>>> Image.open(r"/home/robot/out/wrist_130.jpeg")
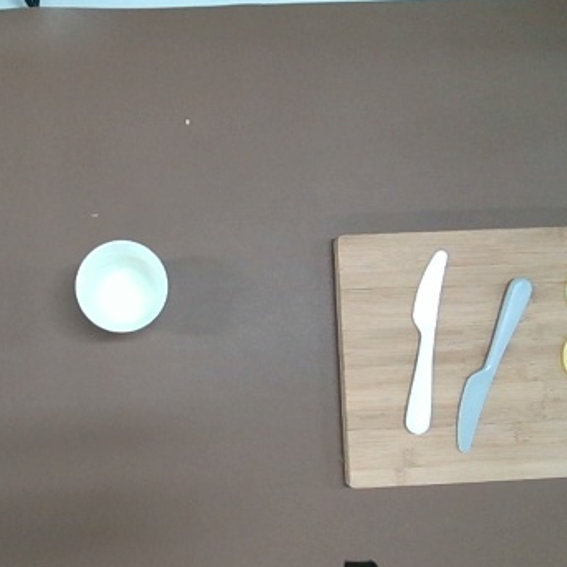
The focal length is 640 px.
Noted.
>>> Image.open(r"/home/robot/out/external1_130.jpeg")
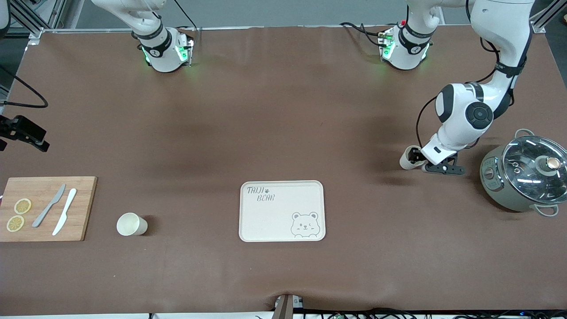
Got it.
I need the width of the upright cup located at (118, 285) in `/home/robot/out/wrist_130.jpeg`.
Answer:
77 mm
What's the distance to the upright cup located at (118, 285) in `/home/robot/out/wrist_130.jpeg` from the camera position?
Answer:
556 mm
